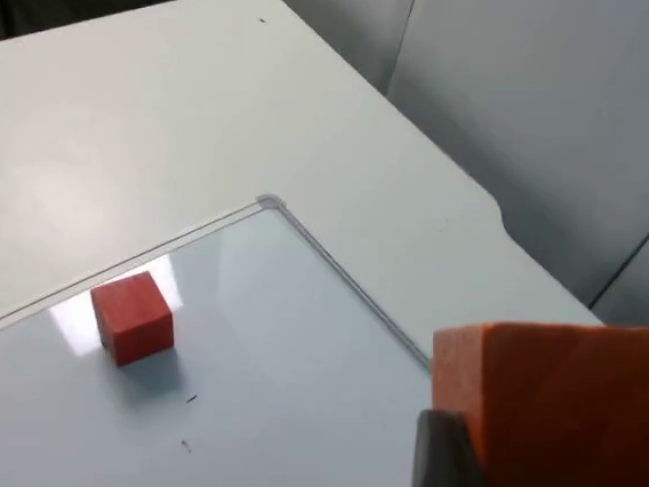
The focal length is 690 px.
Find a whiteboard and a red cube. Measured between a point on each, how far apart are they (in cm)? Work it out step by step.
Whiteboard: pixel (274, 421), depth ~ 57.4 cm
Red cube: pixel (129, 305), depth ~ 55.5 cm
Difference across the image ~ 14.9 cm
Depth difference = 57.4 - 55.5 = 1.9 cm
Straight-line distance = sqrt(difference across the image**2 + depth difference**2) = sqrt(14.9**2 + 1.9**2) = 15.0 cm
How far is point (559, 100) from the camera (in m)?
0.729
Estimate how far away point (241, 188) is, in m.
0.731
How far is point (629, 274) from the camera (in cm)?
74.7
